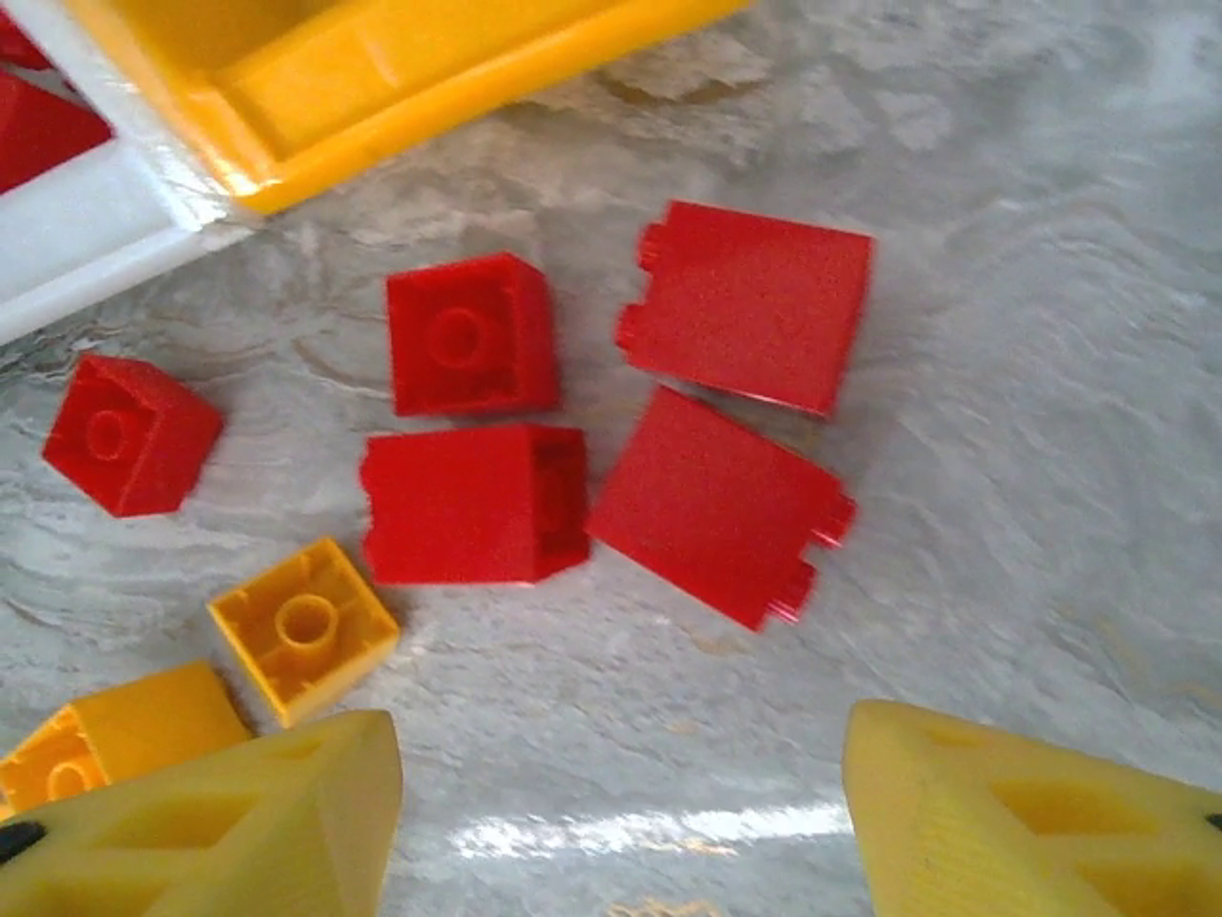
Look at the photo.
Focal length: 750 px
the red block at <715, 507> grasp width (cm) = 4
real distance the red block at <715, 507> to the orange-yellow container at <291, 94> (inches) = 5
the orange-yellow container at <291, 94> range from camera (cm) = 15
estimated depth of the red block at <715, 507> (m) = 0.14
